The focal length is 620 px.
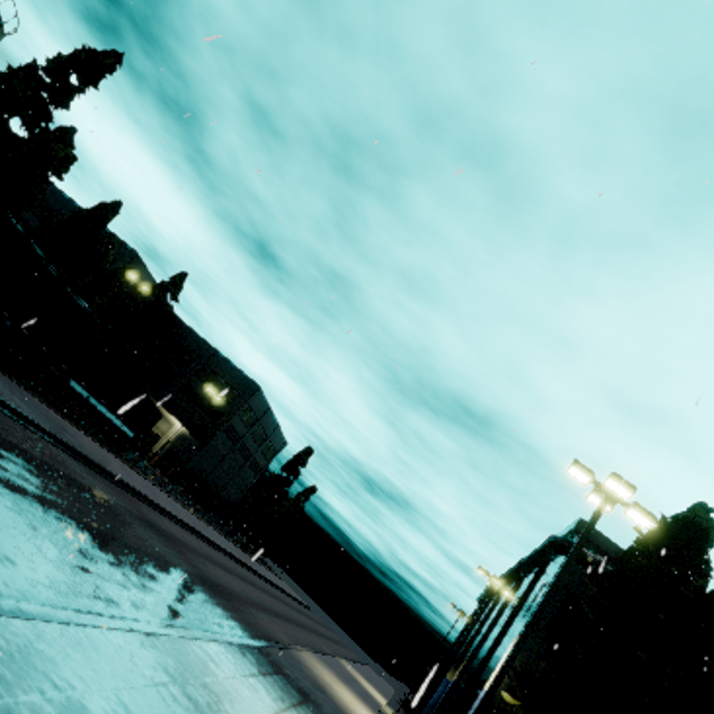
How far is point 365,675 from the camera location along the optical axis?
70585mm

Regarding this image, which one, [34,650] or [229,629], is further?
[229,629]

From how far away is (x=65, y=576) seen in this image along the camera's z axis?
1332 centimetres

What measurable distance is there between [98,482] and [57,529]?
13461 mm

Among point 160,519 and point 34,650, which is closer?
point 34,650

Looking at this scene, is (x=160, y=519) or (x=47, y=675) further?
(x=160, y=519)

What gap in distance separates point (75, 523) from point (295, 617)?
158 ft

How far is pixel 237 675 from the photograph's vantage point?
17.6 meters

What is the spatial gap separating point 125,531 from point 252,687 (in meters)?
8.51

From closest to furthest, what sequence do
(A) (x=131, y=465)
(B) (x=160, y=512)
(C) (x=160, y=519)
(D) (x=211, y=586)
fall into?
1. (D) (x=211, y=586)
2. (C) (x=160, y=519)
3. (B) (x=160, y=512)
4. (A) (x=131, y=465)

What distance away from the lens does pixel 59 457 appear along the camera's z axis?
25.4 m

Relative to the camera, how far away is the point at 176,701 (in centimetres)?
1168

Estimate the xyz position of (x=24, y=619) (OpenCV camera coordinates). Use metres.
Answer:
(-4.49, 3.41, 9.04)

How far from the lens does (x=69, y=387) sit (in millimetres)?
37391

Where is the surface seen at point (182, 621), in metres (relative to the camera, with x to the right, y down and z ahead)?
(-5.00, 7.27, 19.17)

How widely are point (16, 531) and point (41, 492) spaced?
506 cm

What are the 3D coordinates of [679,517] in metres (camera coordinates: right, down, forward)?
(14.10, 6.71, 28.91)

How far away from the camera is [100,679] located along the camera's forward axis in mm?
9583

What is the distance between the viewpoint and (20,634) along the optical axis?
855 centimetres

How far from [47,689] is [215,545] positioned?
46.6m

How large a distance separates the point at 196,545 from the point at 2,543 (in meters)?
31.1

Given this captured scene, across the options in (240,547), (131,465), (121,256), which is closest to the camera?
(131,465)

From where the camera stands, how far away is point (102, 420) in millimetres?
42115
